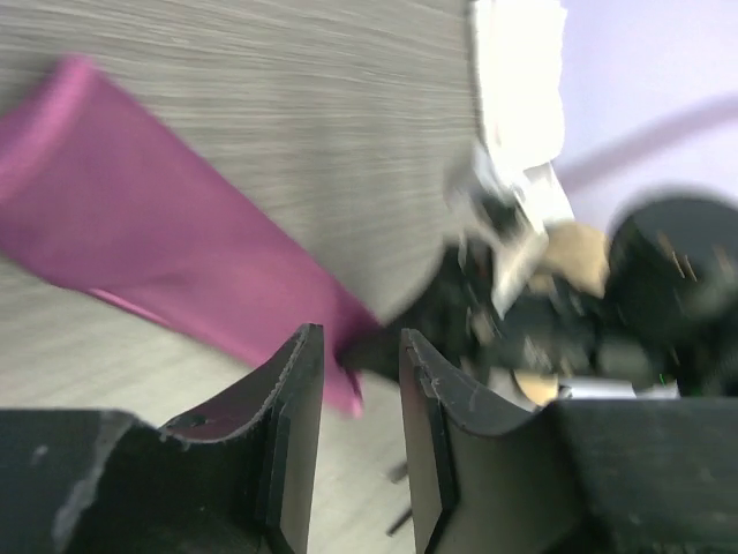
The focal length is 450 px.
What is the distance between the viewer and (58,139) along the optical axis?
18.6 centimetres

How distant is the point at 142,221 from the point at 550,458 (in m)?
0.22

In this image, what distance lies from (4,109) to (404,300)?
0.29 meters

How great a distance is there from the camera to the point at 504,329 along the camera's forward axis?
25.0 centimetres

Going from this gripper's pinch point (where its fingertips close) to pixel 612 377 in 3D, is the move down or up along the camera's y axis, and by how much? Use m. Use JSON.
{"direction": "down", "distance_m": 0.038}

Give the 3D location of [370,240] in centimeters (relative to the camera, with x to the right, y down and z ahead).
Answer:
(0.0, -3.1, 36.0)

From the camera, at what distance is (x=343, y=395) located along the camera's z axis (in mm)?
331

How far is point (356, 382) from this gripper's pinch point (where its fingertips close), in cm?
19.7

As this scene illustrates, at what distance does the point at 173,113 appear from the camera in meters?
0.23

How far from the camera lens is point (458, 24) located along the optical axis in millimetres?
448

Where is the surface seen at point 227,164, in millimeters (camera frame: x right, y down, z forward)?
(-82, -66, 259)

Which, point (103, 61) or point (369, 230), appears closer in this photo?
point (103, 61)

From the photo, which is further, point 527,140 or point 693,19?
point 693,19

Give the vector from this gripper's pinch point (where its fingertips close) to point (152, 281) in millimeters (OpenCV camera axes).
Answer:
(-103, -17, 72)

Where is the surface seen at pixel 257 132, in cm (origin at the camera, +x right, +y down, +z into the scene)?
(-6.8, -8.9, 27.3)

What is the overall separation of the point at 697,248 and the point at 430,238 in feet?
0.82

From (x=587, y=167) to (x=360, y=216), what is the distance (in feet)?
1.61

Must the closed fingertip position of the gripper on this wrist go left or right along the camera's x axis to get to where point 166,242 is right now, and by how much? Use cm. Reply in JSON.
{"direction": "left", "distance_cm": 9.7}

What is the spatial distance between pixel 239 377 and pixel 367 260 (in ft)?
0.45

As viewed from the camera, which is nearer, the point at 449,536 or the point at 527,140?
the point at 449,536

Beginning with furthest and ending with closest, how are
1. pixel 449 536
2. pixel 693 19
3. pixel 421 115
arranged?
pixel 693 19
pixel 421 115
pixel 449 536

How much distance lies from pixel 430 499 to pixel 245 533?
32 mm

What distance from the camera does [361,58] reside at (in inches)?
13.44

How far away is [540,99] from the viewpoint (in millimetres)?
543

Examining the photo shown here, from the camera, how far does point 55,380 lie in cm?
19.7

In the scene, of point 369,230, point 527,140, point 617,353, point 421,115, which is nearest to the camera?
point 617,353

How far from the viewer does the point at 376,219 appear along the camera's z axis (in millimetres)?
364
